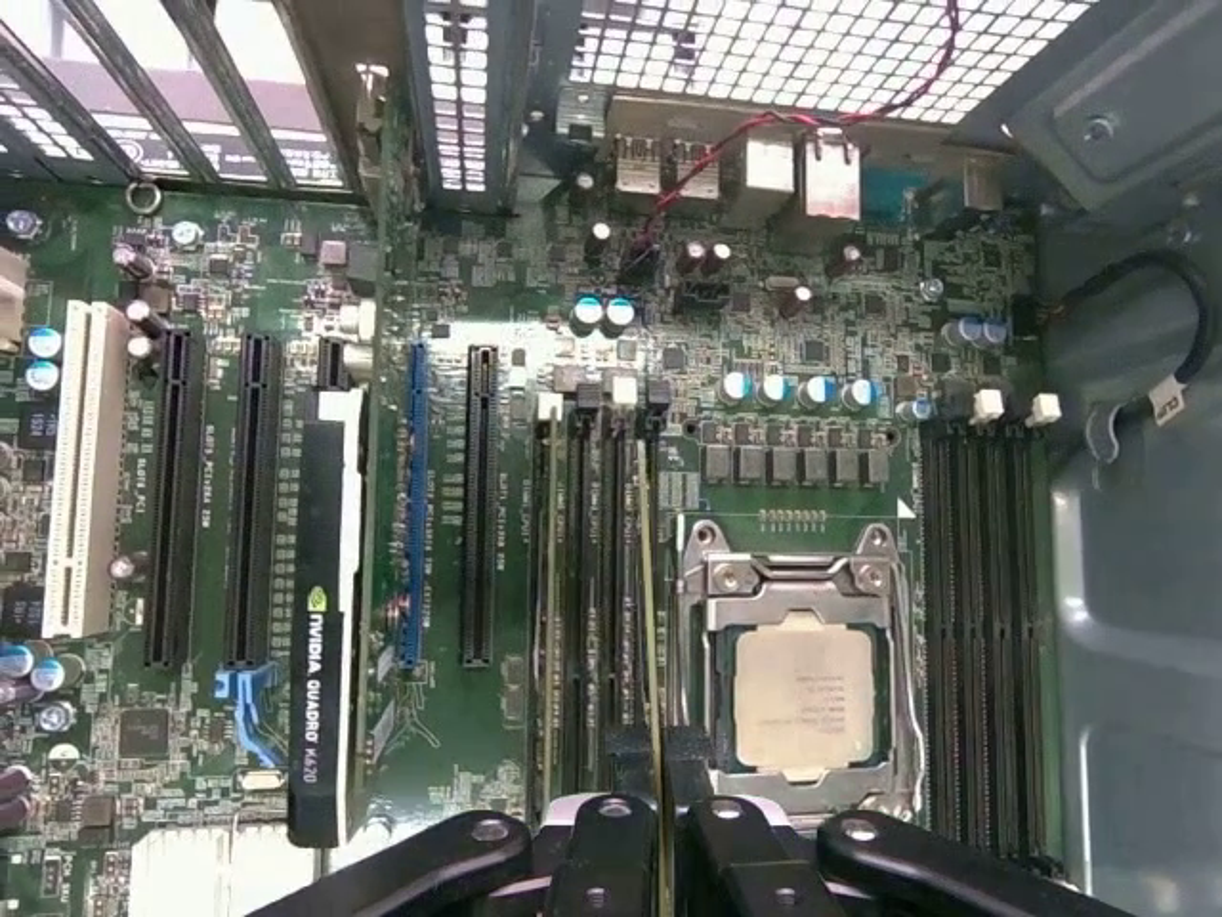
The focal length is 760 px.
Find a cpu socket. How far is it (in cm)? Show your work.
Position in the image: (802, 669)
Edges: (673, 670), (912, 675)
Apparent size = √((912 − 673)² + (675 − 670)²) = 239 px
Physical size ≈ 7.5 cm
Depth = focal length × physical size / apparent size = 760 × 7.5 / 239 = 23.8 cm
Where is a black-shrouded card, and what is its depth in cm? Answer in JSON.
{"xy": [327, 612], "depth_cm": 14.4}
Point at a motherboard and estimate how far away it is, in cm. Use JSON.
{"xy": [251, 287], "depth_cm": 21.4}
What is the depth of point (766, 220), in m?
0.234
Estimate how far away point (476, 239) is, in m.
0.227
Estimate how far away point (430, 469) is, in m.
0.218
